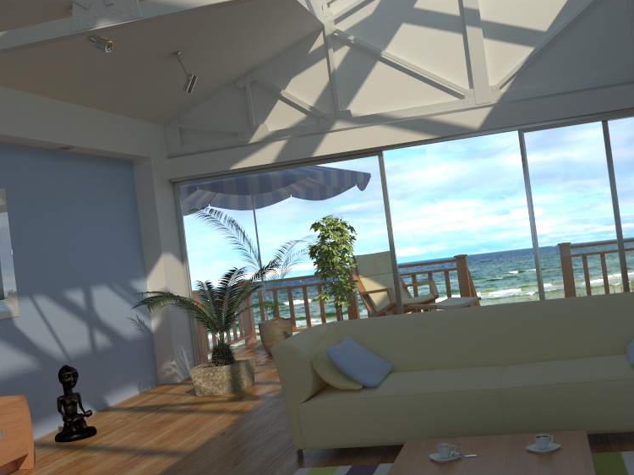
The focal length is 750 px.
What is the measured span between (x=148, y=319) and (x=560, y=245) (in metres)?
3.94

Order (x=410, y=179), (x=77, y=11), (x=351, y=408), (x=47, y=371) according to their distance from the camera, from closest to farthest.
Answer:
(x=77, y=11)
(x=351, y=408)
(x=47, y=371)
(x=410, y=179)

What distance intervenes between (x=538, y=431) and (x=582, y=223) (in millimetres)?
3321

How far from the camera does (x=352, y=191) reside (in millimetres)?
7220

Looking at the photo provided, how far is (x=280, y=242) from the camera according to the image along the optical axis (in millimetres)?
7440

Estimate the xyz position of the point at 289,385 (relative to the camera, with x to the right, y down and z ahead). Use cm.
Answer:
(-15, 81, 410)

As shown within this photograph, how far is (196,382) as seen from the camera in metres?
6.45

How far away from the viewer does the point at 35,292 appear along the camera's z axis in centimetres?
581

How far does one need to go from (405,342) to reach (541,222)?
8.88 feet

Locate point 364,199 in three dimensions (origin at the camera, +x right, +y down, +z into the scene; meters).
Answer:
(0.46, -0.36, 7.19)

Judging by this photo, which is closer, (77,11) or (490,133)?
(77,11)

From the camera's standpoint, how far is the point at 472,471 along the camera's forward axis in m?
2.90

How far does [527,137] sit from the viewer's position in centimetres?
668

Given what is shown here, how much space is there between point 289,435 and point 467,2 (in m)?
4.26

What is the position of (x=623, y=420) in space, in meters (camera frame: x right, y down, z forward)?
(1.48, 0.88, 3.57)

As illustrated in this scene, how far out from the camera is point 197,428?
5235 millimetres

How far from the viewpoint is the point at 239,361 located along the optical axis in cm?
667

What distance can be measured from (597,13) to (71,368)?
17.3ft

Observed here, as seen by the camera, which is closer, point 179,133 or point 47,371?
point 47,371

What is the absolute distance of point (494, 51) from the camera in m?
6.78

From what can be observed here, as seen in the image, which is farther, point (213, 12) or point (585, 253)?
point (585, 253)

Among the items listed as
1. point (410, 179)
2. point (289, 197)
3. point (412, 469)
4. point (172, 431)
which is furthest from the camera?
point (410, 179)

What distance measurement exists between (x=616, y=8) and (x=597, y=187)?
1582 millimetres
